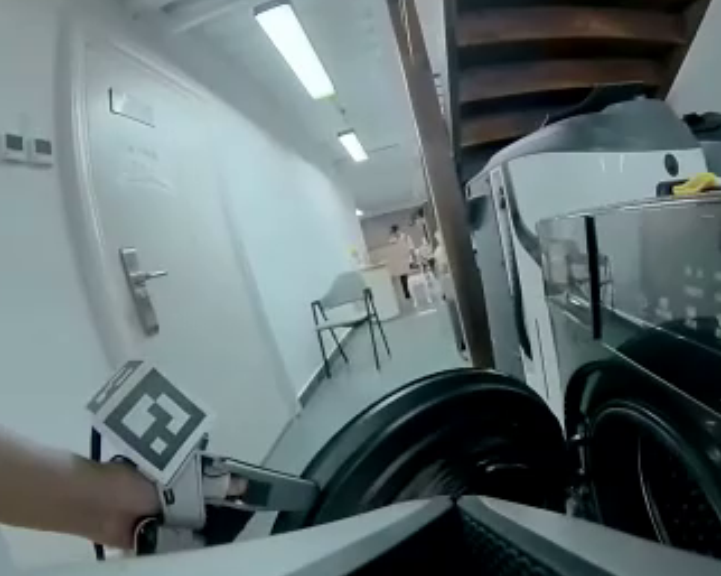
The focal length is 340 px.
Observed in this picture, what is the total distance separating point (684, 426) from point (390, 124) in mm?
4579

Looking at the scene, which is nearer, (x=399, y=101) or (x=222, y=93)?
(x=222, y=93)

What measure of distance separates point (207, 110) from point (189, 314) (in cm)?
136.3

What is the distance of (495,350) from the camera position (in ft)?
3.673

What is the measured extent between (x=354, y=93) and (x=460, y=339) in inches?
104.72

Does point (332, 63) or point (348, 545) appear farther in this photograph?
point (332, 63)

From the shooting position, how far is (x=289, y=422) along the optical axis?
2088mm

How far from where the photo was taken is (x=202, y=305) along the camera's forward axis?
5.566 ft

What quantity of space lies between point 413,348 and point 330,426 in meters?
1.198

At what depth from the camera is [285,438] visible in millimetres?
1899

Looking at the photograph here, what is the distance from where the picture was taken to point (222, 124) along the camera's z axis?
90.64 inches

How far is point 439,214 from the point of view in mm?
1747

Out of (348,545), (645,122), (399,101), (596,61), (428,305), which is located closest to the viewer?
(348,545)

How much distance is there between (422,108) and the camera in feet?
5.528

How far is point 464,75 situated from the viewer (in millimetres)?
1360

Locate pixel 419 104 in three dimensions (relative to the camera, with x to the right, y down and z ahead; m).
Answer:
(0.266, -0.965, 1.685)

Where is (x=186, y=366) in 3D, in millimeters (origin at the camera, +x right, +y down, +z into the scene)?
(-768, 318, 1459)
